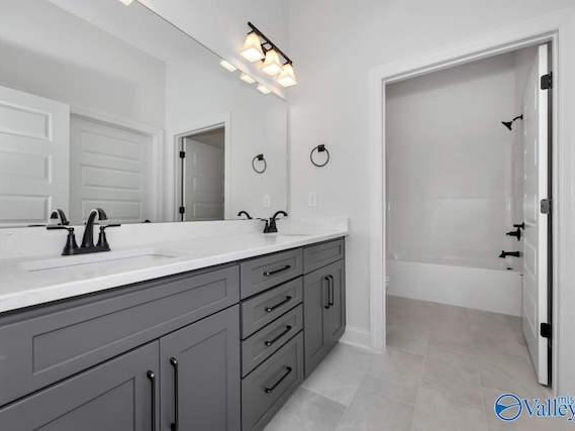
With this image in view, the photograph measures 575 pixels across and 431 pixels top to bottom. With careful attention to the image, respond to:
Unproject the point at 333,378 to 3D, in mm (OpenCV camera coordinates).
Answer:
(276, 978, 1674)

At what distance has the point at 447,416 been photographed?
54.1 inches

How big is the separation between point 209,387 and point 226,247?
513 mm

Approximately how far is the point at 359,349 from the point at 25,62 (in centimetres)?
238

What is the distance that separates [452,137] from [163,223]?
3437 millimetres

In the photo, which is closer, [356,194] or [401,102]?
[356,194]

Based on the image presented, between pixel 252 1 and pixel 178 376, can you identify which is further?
pixel 252 1

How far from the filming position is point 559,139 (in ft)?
4.91

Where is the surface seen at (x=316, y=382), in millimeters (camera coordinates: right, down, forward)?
(168, 976, 1625)

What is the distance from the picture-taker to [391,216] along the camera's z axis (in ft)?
12.3

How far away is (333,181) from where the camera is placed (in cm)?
218

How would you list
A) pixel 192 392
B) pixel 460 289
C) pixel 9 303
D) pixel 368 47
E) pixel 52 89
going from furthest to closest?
pixel 460 289
pixel 368 47
pixel 52 89
pixel 192 392
pixel 9 303

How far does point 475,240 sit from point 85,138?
3.74m

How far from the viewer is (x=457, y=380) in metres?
1.67

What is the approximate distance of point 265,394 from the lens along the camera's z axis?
1.19m

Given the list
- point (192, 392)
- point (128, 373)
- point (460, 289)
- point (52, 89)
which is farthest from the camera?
point (460, 289)

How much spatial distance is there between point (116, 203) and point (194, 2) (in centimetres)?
132

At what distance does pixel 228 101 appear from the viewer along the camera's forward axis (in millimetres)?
1859

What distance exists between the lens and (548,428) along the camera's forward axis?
133cm

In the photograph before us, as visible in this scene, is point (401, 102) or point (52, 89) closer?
point (52, 89)

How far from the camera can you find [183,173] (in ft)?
4.94

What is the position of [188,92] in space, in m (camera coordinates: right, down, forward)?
(-0.57, -0.70, 1.55)

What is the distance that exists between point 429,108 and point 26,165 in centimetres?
388
